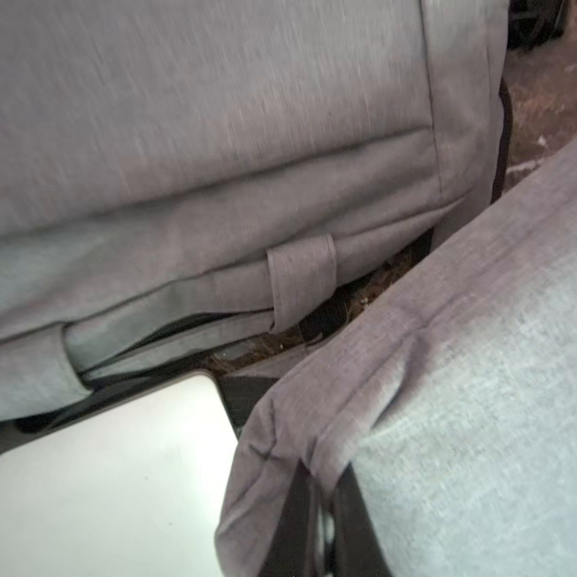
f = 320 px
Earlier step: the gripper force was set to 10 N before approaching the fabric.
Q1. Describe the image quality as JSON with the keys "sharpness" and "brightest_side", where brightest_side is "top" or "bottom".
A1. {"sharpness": "slightly soft", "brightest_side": "bottom"}

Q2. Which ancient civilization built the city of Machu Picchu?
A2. The Inca built Machu Picchu.

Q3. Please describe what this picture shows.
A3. A close-up view shows grey fabric with seams and loops, a pale, flat, round-cornered object like a laptop at the lower left, and dark gripper fingers at the bottom edge.

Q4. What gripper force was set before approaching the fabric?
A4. The gripper force was set to 10 N.

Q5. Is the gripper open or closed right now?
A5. The gripper looks closed, with its dark fingers close together at the fabric.

Q6. Tell me the sideways distance I'd have to cover to line up with the silver laptop near (71, 474). Tell me briefly.
A6. That's 14.0cm left.

Q7. What's the along-axis gap between the gripper tips and the silver laptop near (71, 474)? Tell me briefly.
A7. About 5.2cm, forward only.

Q8. What depth would a depth sensor at the camera report for the grey laptop bag near (571, 300)? Tell me briefly.
A8. 9.4cm or so.

Q9. The gripper should point straight at the grey laptop bag near (571, 300). How far must it move in each in-plane direction? Tell me briefly.
A9. 7.1cm right and 4.3cm up, then it's aligned.

